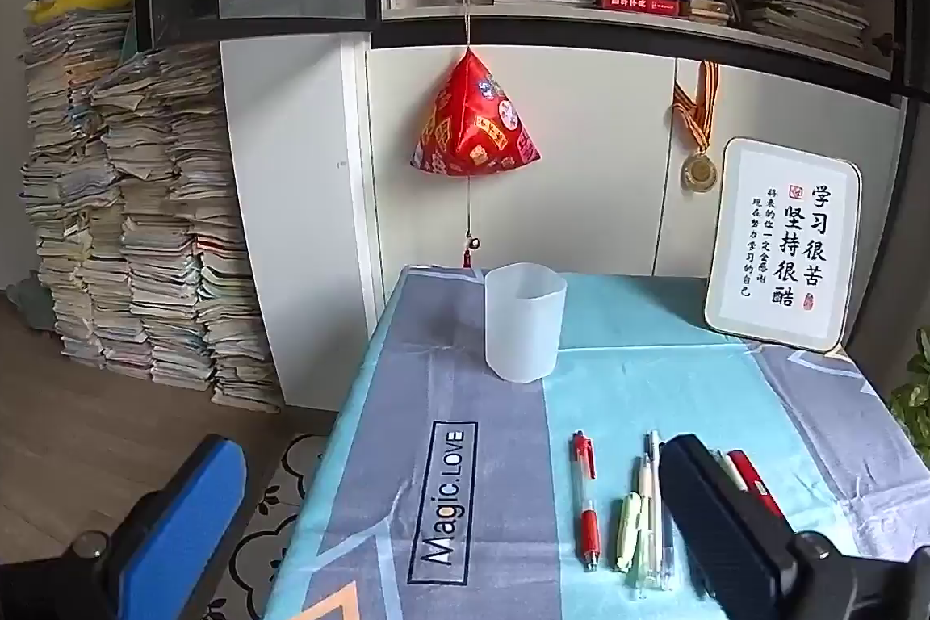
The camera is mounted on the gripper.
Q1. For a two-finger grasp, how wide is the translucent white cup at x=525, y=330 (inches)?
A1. Looks like 2.9in.

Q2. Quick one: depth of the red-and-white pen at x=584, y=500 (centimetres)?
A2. 34.4cm or so.

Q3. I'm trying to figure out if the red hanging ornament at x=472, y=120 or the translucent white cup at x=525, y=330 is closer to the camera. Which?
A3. That would be the translucent white cup.

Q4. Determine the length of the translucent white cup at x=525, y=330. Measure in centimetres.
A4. Probably 11.6cm.

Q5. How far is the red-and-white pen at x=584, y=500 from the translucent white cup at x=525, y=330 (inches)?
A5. It's about 6.4in.

